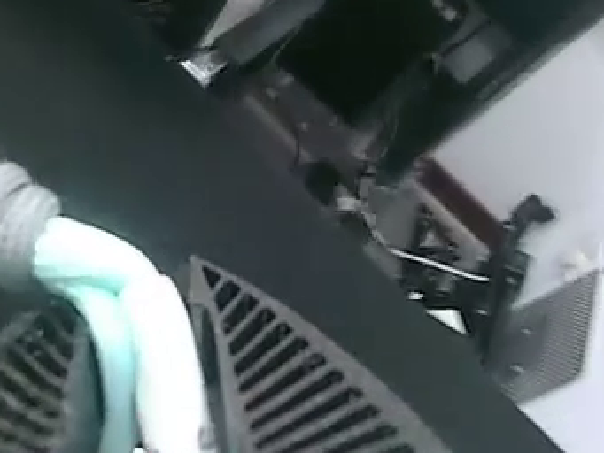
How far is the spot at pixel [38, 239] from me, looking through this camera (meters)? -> 0.115 m
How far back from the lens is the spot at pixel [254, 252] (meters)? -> 0.492 m
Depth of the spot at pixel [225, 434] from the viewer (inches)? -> 4.0 in
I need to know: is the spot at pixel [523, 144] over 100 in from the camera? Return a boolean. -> false
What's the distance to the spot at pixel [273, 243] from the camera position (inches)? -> 19.9 in
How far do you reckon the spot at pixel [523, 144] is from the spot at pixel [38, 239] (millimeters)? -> 1759 mm
